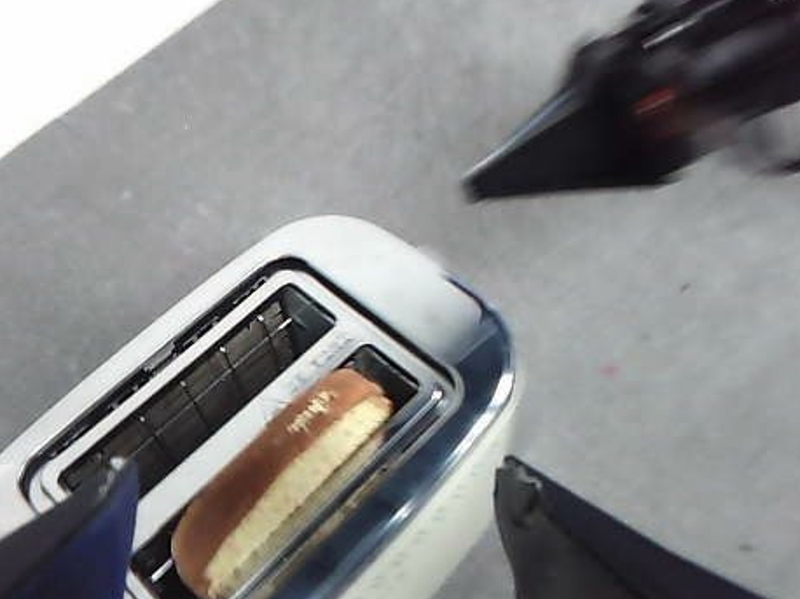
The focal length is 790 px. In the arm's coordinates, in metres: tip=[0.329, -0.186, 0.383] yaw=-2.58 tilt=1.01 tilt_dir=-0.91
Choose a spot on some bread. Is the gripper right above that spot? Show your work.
Bread: pixel (238, 521)
Going straight down, the gripper lands: below the picture
Error right in the picture ≈ -0.049 m
Error up in the picture ≈ 0.053 m
Picture right, in the arm's axes = (cos(yaw), sin(yaw)) = (cos(-2.58), sin(-2.58)) = (-0.846, -0.533)
Picture up, in the arm's axes = (-sin(yaw), cos(yaw)) = (0.533, -0.846)
Move = error right × picture right + error up × picture up = -0.049 × (-0.846, -0.533) + 0.053 × (0.533, -0.846) = (0.070, -0.019) m
Goal = tip + move = (0.329, -0.186) + (0.070, -0.019) = (0.399, -0.205) m
Length of the move = √(0.070² + (-0.019)²) = 0.073 m
Lined up (within 0.02 m)? 0.073 ≥ 0.02, so no
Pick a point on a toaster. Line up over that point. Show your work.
Toaster: pixel (331, 294)
Going straight down, the gripper lands: below the picture
Error right in the picture ≈ -0.021 m
Error up in the picture ≈ 0.185 m
Picture right, in the arm's axes = (cos(yaw), sin(yaw)) = (cos(-2.58), sin(-2.58)) = (-0.846, -0.533)
Picture up, in the arm's axes = (-sin(yaw), cos(yaw)) = (0.533, -0.846)
Move = error right × picture right + error up × picture up = -0.021 × (-0.846, -0.533) + 0.185 × (0.533, -0.846) = (0.116, -0.145) m
Goal = tip + move = (0.329, -0.186) + (0.116, -0.145) = (0.445, -0.331) m
Length of the move = √(0.116² + (-0.145)²) = 0.186 m
Lined up before moving (within 0.02 m)? 0.186 ≥ 0.02, so no
